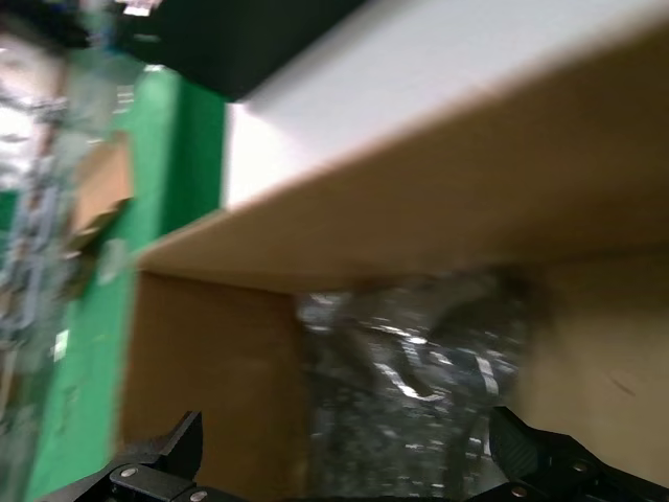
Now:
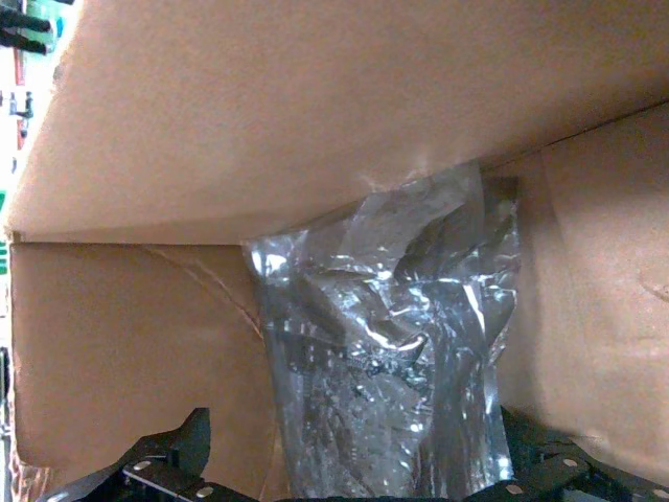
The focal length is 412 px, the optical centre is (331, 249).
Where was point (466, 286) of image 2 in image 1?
[479, 357]
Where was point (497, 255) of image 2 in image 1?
[507, 338]
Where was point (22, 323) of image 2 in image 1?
[133, 334]
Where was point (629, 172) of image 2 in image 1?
[609, 293]
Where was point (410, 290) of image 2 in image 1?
[434, 353]
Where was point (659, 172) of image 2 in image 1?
[628, 297]
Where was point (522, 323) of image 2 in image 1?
[520, 393]
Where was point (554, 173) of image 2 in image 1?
[555, 283]
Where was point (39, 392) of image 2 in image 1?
[136, 391]
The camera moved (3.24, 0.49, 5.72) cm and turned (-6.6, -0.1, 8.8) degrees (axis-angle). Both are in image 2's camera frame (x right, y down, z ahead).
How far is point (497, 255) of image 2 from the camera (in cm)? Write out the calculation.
In image 1: (507, 338)
Lens distortion: small
Corrected for the turn = (507, 338) rotated by (6.6, 0.1, -8.8) degrees = (513, 262)
Disparity in x = 513 - 497 = 16 px
Pixels from centre = 513 - 331 = 182 px
Depth = (focal length * move right - pixels from centre * move ahead) / disparity = (412 * 3.24 - 182 * 5.72) / 16 = (1334.88 - 1041.04) / 16 = 293.84 / 16 = 18.4 cm
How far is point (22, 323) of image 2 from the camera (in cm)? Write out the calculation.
In image 1: (133, 334)
Lens distortion: small
Corrected for the turn = (133, 334) rotated by (6.6, 0.1, -8.8) degrees = (149, 314)
Disparity in x = 149 - 22 = 127 px
Pixels from centre = 149 - 331 = -182 px
Depth = (focal length * move right - pixels from centre * move ahead) / disparity = (412 * 3.24 - (-182) * 5.72) / 127 = (1334.88 - (-1041.04)) / 127 = 2375.92 / 127 = 18.7 cm
